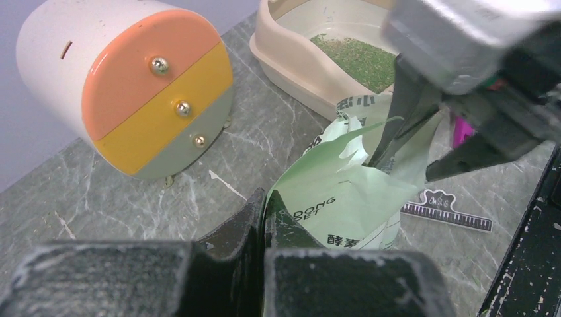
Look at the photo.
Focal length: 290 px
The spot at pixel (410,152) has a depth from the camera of 0.221 m.
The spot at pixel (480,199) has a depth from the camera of 0.432 m.
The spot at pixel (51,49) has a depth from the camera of 0.329 m.
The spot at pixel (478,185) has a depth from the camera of 0.443 m.
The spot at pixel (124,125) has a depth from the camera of 0.345 m.
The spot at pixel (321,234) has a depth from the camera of 0.207 m.
